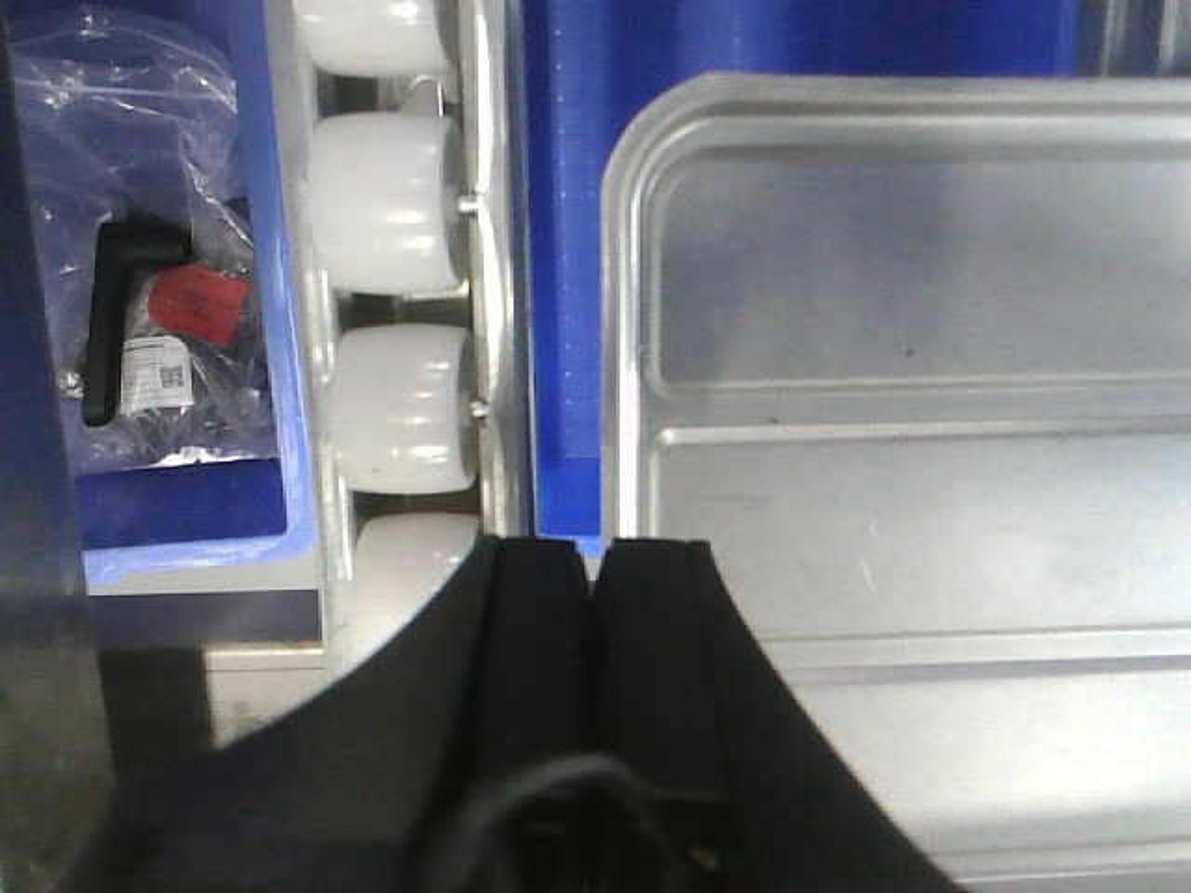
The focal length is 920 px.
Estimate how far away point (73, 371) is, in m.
0.63
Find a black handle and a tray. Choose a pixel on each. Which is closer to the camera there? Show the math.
Black handle: at (110, 307), depth ≈ 61.8 cm
Tray: at (896, 467), depth ≈ 17.6 cm
Compare the depths: 17.6 < 61.8
Closer: tray
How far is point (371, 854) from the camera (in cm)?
5.6
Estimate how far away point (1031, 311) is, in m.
0.17
